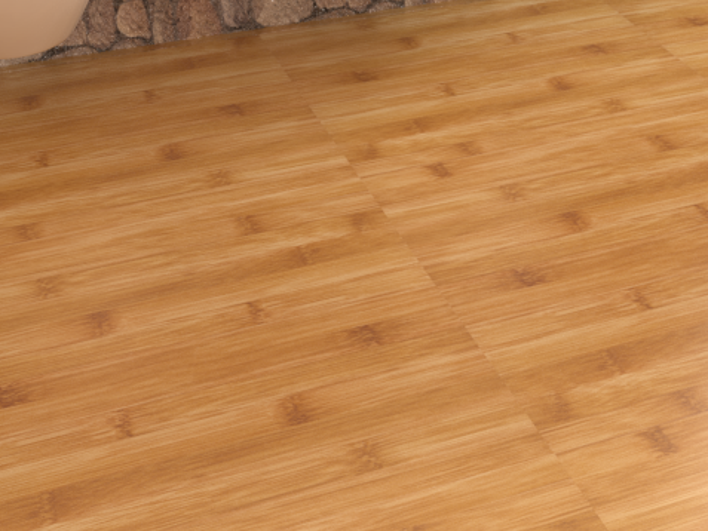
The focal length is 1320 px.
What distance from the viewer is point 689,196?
238cm

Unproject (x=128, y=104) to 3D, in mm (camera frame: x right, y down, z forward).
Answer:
(-461, -332, 2756)

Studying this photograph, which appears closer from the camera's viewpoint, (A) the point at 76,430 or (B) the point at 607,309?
(A) the point at 76,430

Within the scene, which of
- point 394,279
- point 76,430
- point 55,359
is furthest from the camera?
point 394,279

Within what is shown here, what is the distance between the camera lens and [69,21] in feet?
8.25

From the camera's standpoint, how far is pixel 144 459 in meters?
1.84

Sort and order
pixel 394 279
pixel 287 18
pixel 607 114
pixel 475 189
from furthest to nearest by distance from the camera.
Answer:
pixel 287 18, pixel 607 114, pixel 475 189, pixel 394 279

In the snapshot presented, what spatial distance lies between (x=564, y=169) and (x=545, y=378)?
2.11 feet

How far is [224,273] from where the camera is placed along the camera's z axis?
2.22 m

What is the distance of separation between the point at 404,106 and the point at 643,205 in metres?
0.60

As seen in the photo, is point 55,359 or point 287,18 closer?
point 55,359

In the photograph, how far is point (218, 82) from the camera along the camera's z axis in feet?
9.30

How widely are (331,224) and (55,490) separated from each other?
0.75 metres

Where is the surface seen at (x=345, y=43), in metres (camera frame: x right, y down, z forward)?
(-0.02, -0.50, 2.99)

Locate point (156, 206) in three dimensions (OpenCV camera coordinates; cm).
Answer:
(-35, -11, 241)

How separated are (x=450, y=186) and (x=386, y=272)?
1.01 ft

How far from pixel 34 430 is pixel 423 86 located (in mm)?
1233

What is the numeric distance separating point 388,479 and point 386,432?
98 mm

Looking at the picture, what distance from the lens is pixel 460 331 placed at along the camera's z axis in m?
2.06

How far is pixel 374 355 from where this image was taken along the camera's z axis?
2.02 m

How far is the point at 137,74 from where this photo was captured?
288 cm

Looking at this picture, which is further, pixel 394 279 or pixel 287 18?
pixel 287 18

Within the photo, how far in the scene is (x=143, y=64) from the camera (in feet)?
9.57
